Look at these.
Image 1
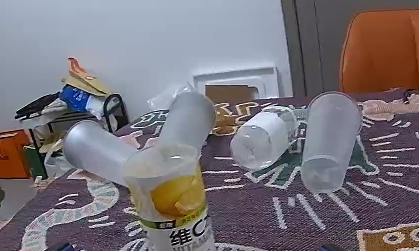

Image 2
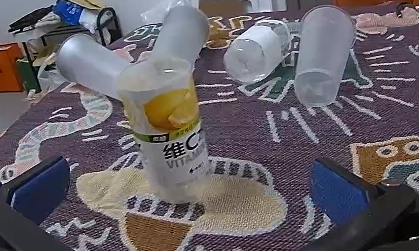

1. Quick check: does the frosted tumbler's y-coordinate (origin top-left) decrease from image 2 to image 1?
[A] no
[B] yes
A
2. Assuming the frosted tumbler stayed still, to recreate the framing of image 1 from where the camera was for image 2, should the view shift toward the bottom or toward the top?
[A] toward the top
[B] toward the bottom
A
